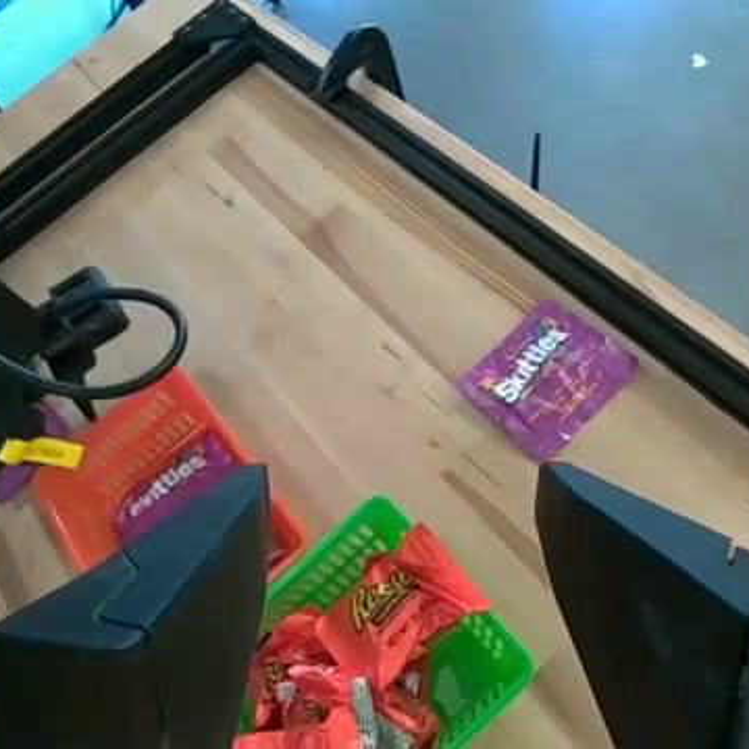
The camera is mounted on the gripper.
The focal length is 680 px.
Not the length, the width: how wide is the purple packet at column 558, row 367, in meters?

The physical width of the purple packet at column 558, row 367 comes out to 0.084 meters.

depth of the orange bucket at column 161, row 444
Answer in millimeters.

The distance from the camera to the orange bucket at column 161, row 444 is 443 millimeters.

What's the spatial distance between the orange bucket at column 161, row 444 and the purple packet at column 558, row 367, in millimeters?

The orange bucket at column 161, row 444 and the purple packet at column 558, row 367 are 256 millimeters apart.

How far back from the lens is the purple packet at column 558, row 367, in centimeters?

Along the camera's viewing axis, the purple packet at column 558, row 367 is 40.6 centimeters out.

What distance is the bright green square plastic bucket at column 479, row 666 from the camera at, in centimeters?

The bright green square plastic bucket at column 479, row 666 is at a depth of 34.3 centimeters.

